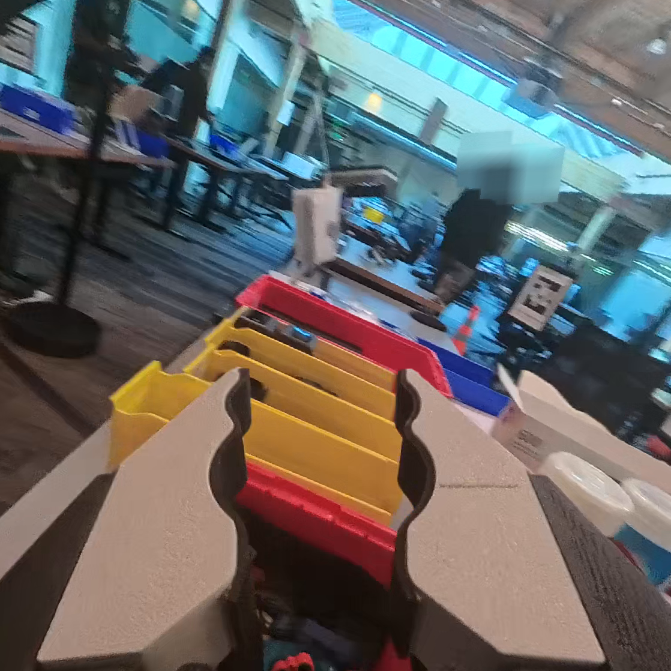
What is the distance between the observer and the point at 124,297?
2.925 metres

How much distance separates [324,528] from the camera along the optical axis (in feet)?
1.338

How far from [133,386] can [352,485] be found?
0.872 ft

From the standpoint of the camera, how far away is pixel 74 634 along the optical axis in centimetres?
5.9

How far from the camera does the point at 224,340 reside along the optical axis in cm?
70.5

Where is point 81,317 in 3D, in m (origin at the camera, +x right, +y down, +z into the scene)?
(-1.185, -0.069, 2.279)

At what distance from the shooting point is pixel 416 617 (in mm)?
65

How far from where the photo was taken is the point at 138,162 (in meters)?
2.855

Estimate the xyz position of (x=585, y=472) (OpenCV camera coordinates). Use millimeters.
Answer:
(231, 128, 435)

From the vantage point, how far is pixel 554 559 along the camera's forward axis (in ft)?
0.235

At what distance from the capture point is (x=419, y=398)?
4.57 inches

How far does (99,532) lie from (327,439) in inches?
18.39

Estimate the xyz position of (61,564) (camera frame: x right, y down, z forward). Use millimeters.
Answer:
(-43, 36, 69)

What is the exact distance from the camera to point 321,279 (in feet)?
6.778
